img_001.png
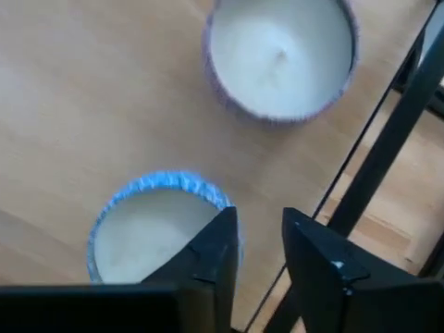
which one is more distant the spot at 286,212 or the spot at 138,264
The spot at 138,264
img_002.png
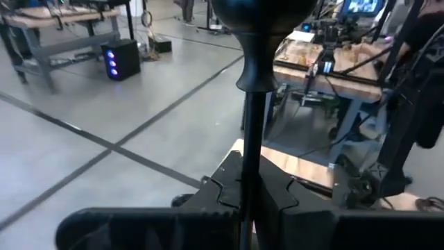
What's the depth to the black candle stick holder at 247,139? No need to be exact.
~8 cm
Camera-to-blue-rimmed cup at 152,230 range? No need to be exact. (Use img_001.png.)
~13 cm
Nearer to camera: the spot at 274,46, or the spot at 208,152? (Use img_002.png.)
The spot at 274,46
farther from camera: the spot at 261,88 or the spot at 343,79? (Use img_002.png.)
The spot at 343,79
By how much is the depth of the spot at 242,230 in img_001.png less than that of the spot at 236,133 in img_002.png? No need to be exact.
222 cm
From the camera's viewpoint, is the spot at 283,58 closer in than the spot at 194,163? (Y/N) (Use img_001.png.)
Y
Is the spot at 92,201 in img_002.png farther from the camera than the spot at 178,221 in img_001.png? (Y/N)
Y
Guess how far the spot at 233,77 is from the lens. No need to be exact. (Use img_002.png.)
~362 cm
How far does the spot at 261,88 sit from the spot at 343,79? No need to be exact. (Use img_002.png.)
~161 cm
